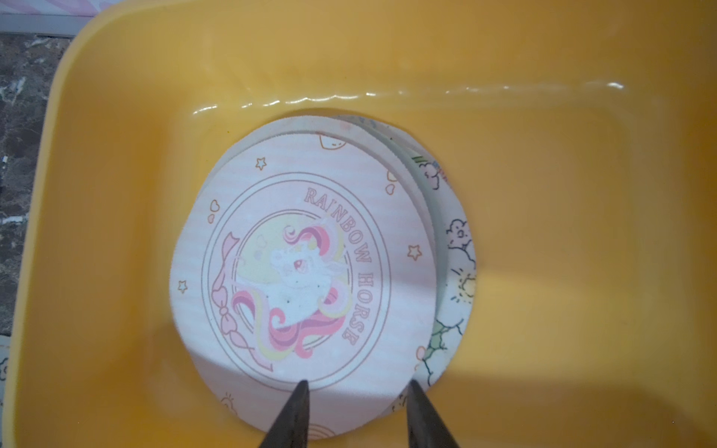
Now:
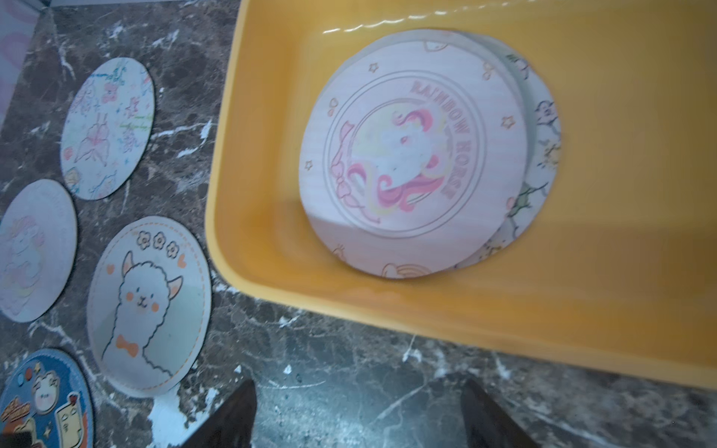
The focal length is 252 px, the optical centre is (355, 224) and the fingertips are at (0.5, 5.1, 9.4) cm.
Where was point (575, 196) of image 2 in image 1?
[492, 335]
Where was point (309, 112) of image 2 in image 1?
[185, 214]
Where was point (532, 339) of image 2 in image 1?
out of view
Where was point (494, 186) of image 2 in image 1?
[401, 332]
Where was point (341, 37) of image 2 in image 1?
[226, 115]
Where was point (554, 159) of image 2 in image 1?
[469, 291]
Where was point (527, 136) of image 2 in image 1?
[436, 269]
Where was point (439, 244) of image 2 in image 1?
[343, 401]
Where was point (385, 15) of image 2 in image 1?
[278, 93]
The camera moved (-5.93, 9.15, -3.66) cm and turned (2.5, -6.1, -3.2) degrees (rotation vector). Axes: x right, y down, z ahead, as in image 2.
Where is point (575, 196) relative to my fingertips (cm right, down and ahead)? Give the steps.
In image 1: (492, 335)
Lens distortion: small
Without the rotation = (492, 335) rotated by (-2.5, 6.1, 3.2) degrees = (525, 365)
Shift in y = 365 - 196 = 169 px
Pixels from centre = 365 - 224 = 141 px
Depth = (focal length * move down - pixels from centre * move ahead) / shift = (252 * 9.15 - 141 * (-3.66)) / 169 = (2305.8 - (-516.06)) / 169 = 2821.86 / 169 = 16.7 cm
Right of the camera: about 14.7 cm
Down from the camera: about -1.7 cm
Offset = (right, down, depth) - fingertips = (14.7, -1.7, 16.7) - (0.5, 5.1, 9.4) = (14.2, -6.8, 7.3) cm
Would closing now pinch that exact spot? no
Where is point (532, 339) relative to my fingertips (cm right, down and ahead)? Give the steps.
In image 1: out of view, so can't triangulate
Estimated depth: about 11.5 cm
Right of the camera: about 8.1 cm
Down from the camera: about 4.9 cm
Offset = (right, down, depth) - fingertips = (8.1, 4.9, 11.5) - (0.5, 5.1, 9.4) = (7.6, -0.2, 2.1) cm
Would closing now pinch that exact spot? no
